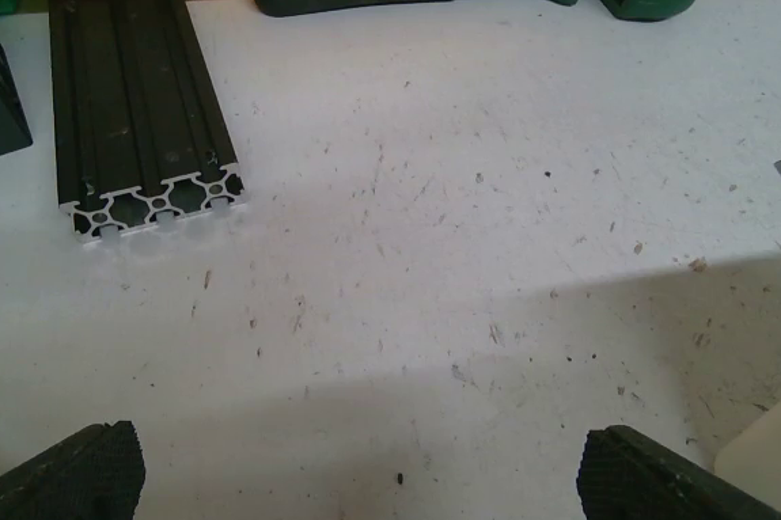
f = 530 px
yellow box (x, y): No yellow box in this image
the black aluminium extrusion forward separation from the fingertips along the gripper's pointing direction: 13.7cm
